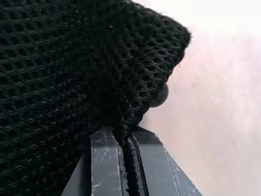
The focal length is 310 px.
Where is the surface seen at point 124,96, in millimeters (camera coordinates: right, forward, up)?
(-2, 97, 0)

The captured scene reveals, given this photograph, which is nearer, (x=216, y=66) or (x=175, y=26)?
(x=175, y=26)

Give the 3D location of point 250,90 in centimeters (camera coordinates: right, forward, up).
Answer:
(9.3, 26.0, 0.5)

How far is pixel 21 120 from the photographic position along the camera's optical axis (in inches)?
3.36

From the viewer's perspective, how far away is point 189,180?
0.07 m

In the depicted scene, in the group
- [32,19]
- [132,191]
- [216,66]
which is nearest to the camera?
[132,191]

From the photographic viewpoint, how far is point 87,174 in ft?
0.23

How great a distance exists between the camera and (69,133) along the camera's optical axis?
98 mm

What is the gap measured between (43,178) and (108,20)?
0.189ft

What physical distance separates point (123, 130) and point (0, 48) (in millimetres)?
42

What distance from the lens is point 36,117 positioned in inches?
3.52

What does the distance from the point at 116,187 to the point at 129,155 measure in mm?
13

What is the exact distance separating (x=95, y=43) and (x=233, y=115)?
155 mm

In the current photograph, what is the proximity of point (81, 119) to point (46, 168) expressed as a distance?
2.0 cm

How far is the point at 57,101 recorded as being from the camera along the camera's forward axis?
0.10 meters

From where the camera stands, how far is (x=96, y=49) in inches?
4.24

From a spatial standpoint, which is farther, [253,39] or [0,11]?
[253,39]

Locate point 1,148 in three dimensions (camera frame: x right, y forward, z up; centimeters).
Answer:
(-3.4, 7.9, -1.4)

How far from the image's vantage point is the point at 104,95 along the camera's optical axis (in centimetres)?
10.3

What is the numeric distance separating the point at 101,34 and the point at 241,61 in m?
0.18

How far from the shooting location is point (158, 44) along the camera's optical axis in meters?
0.11

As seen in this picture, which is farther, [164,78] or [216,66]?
[216,66]

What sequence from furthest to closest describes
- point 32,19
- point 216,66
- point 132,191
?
point 216,66 > point 32,19 > point 132,191
